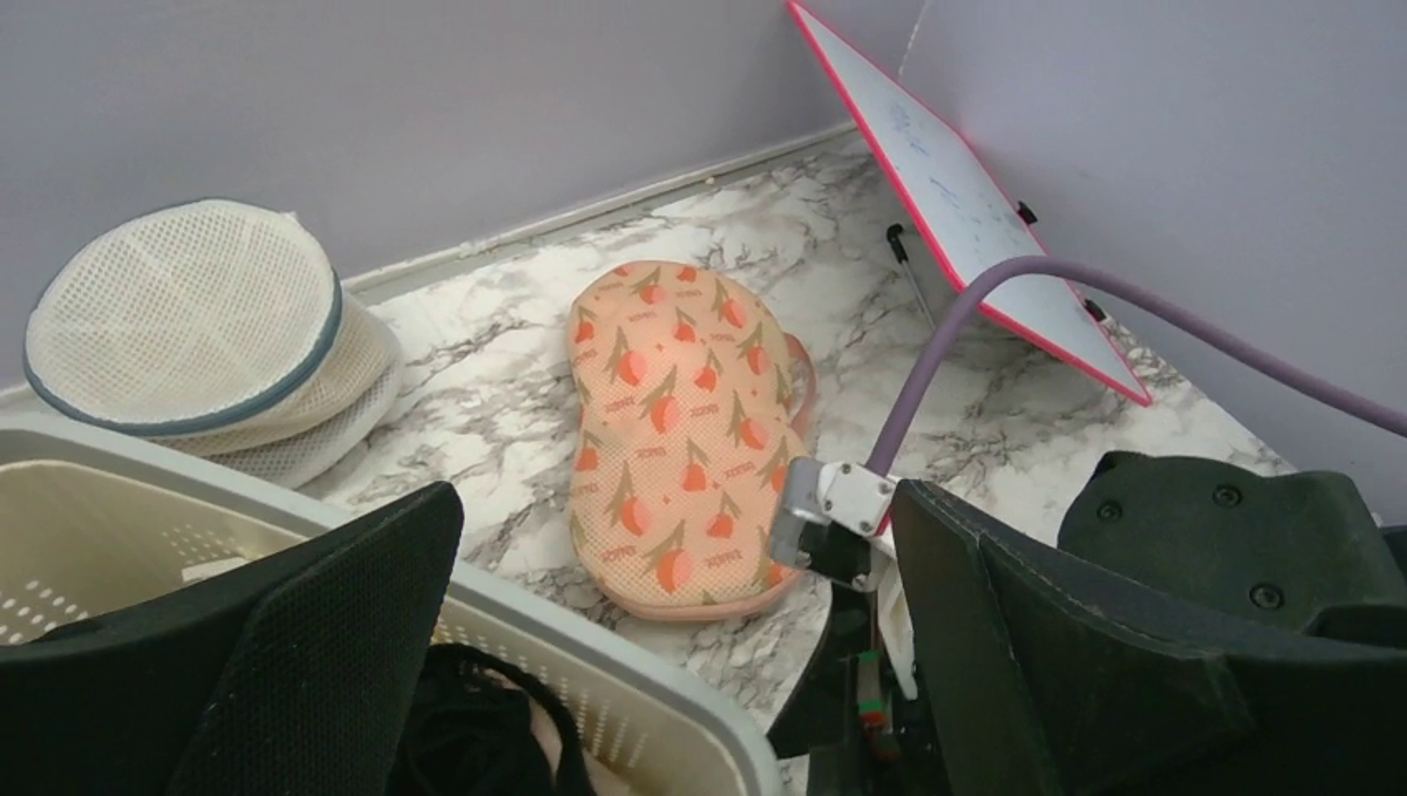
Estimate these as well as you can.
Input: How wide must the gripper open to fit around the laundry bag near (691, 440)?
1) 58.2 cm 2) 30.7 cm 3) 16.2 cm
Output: 3
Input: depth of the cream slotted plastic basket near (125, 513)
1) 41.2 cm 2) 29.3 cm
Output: 2
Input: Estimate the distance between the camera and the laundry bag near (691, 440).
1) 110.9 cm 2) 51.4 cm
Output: 2
